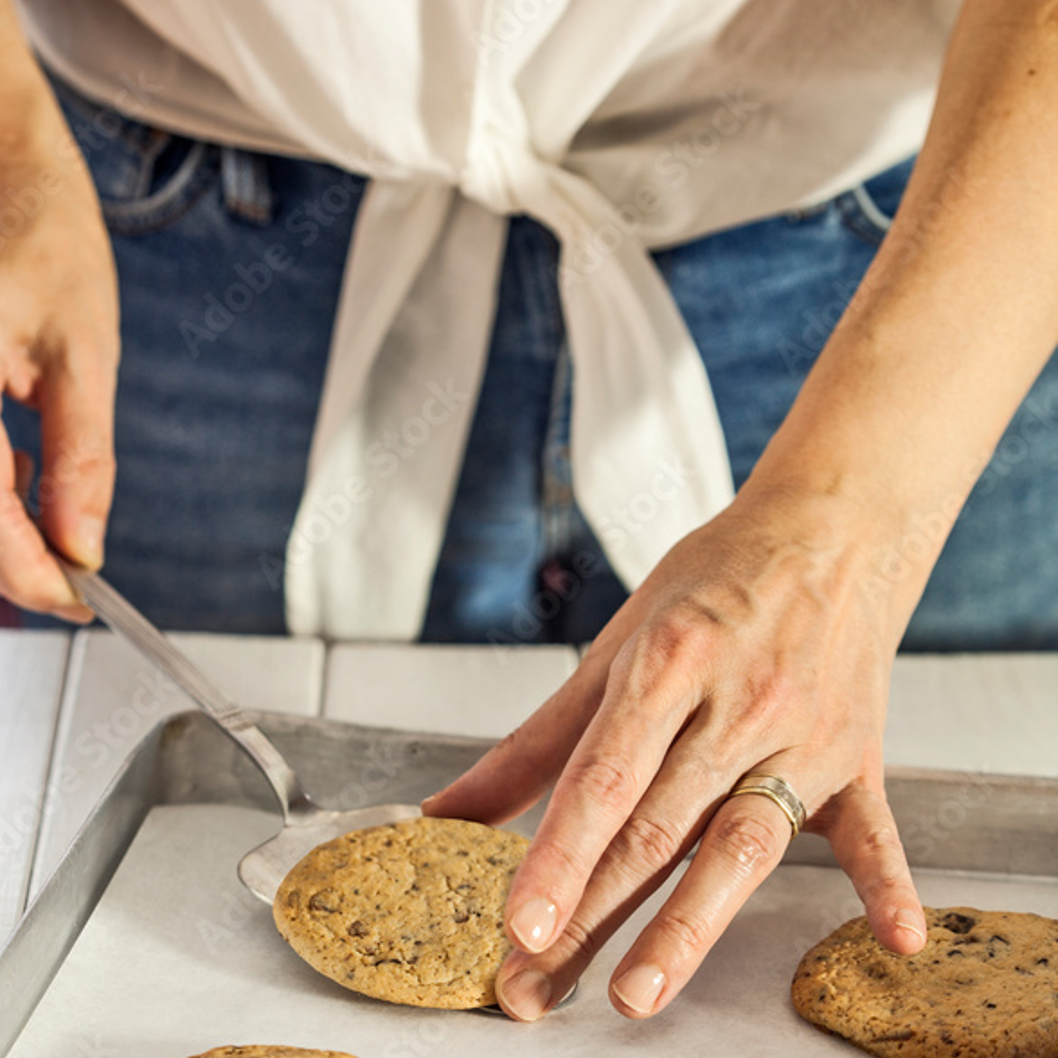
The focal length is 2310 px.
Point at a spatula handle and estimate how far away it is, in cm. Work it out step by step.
Pixel: (188, 682)
Edges: (54, 549), (310, 805)
Size in the image = sqrt((310 - 54)^2 + (805 - 549)^2) = 362 px
Physical size: about 11.0 cm
Distance from the camera = focal length * physical size / size in the image = 2310 * 11.0 / 362 = 70.2 cm
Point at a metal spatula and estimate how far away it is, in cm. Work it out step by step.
Pixel: (243, 735)
Edges: (60, 558), (319, 839)
Size in the image = sqrt((319 - 60)^2 + (839 - 558)^2) = 382 px
Physical size: about 11.5 cm
Distance from the camera = focal length * physical size / size in the image = 2310 * 11.5 / 382 = 69.5 cm
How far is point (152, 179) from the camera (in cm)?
83.8
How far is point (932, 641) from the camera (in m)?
0.854
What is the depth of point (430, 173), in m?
0.782
